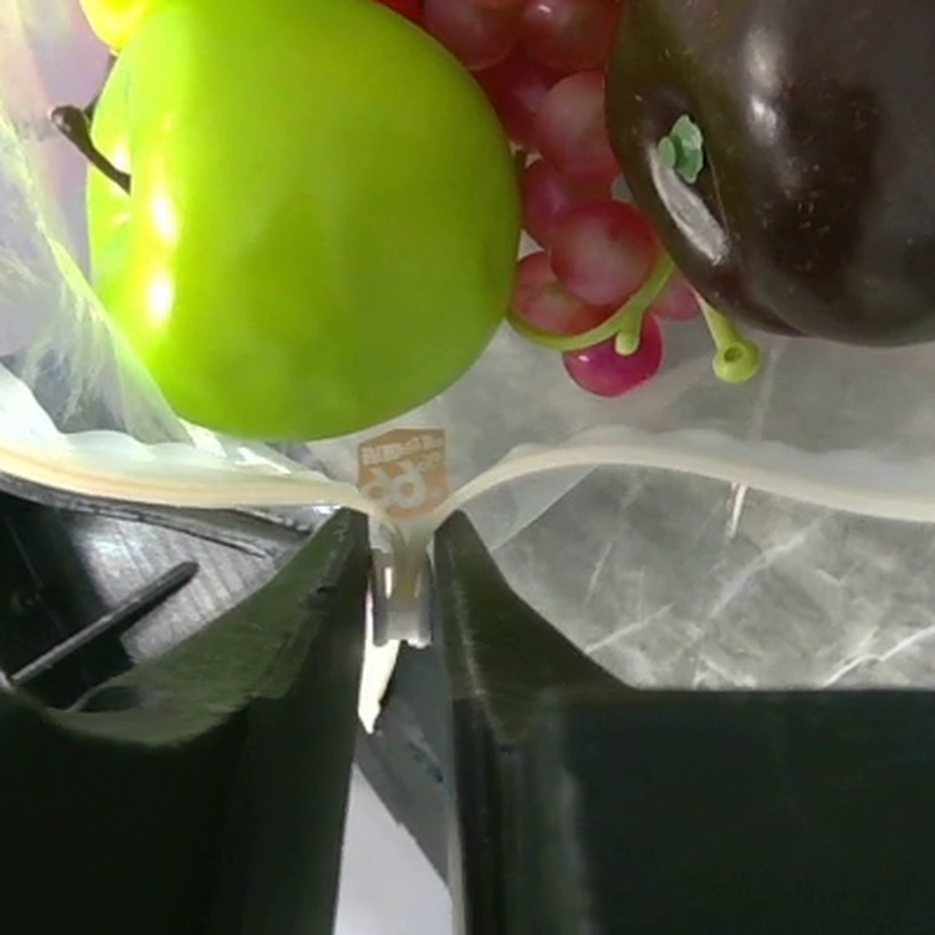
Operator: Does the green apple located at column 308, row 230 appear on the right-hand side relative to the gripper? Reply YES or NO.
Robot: NO
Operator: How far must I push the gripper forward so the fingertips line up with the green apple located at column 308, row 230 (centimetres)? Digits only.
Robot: 3.1
